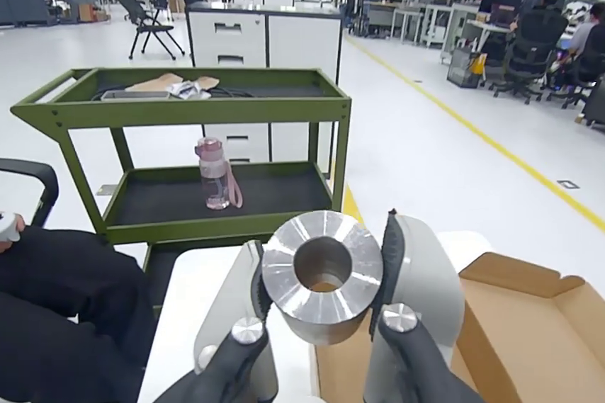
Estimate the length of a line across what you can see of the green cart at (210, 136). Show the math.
True size ≈ 73.1 cm
Opposite edges: (83, 204), (323, 76)
Size in the image = √((323 - 83)² + (204 - 76)²) = 272 px
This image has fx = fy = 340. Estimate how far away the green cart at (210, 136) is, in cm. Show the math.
Distance from the camera = focal length · true size / size in the image = 340 · 73.1 / 272 = 91.4 cm
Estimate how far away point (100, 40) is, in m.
4.086
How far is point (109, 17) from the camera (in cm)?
477.3
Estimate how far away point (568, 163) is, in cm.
237.3
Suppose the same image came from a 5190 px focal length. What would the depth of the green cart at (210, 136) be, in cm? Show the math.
Distance from the camera = focal length · true size / size in the image = 5190 · 73.1 / 272 = 1394.8 cm
